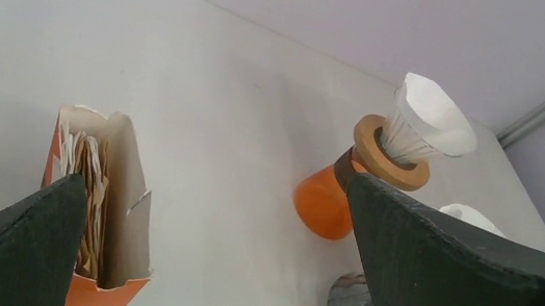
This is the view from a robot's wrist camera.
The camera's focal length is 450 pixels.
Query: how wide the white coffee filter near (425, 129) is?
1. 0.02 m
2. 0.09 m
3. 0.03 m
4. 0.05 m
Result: 2. 0.09 m
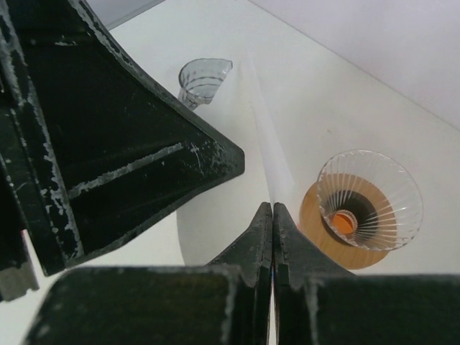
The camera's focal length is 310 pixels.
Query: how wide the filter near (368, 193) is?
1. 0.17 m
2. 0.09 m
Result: 2. 0.09 m
